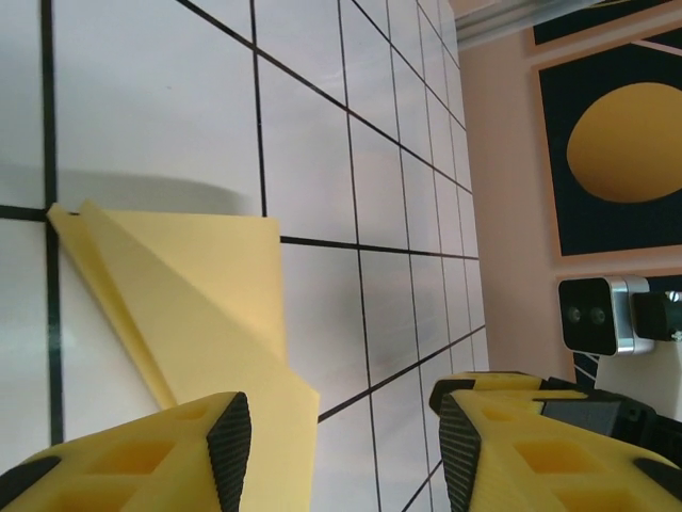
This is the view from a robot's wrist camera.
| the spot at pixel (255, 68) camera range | 8.6 inches |
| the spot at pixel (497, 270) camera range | 27.3 inches |
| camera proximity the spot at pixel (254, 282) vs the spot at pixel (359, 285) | the spot at pixel (254, 282) |
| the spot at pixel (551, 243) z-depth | 25.9 inches |
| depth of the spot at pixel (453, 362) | 18.5 inches |
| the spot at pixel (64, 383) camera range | 4.9 inches |
